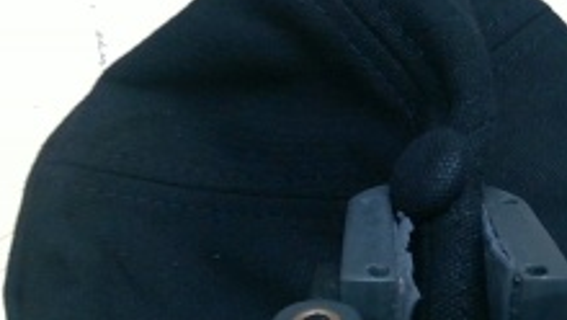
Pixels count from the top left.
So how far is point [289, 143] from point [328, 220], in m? About 0.023 metres
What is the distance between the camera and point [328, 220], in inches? About 5.7 inches
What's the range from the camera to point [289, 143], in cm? About 14.9 centimetres
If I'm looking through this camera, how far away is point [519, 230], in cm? About 8.4 centimetres
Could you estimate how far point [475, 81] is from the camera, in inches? About 4.5 inches
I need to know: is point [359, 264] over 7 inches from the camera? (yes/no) No
